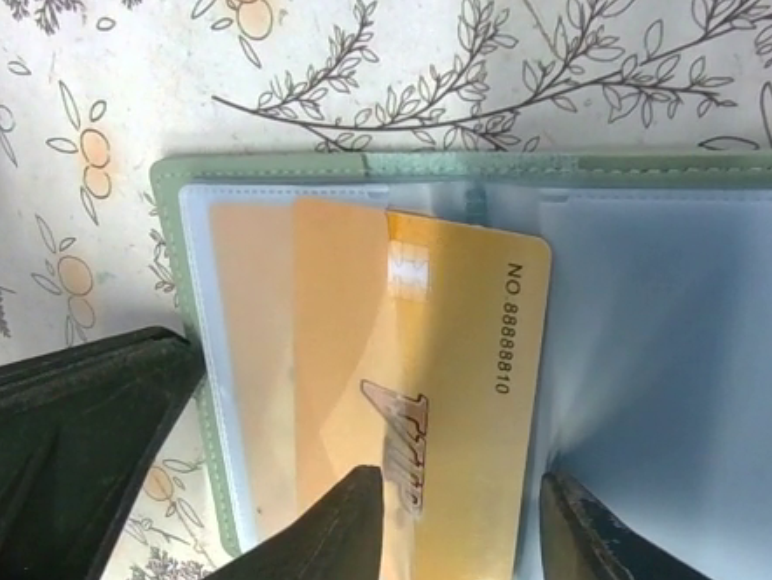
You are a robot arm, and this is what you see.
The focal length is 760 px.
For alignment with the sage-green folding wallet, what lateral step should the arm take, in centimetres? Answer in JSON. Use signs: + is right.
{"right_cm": 4.8}
